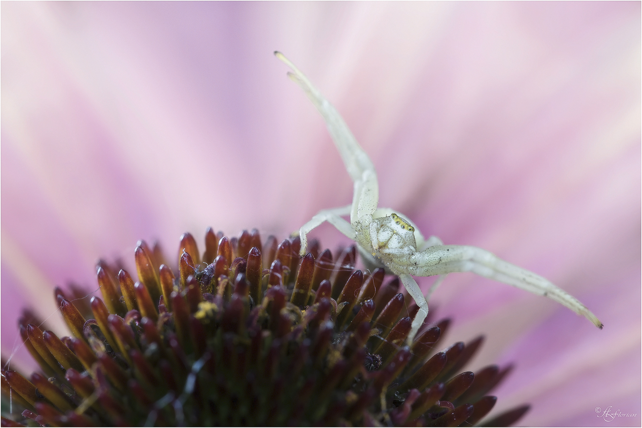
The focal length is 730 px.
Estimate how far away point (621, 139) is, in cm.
4.3
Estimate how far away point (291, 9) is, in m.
0.046
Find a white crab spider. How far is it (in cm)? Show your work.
Location: (402, 234)
Edge pixels: (276, 57), (600, 326)
Span in pixels = sqrt((600 - 276)**2 + (326 - 57)**2) = 421 px
True span ~ 2.0 cm
Depth = focal length * true span / span in pixels = 730 * 2.0 / 421 = 3.5 cm
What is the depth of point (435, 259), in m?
0.033
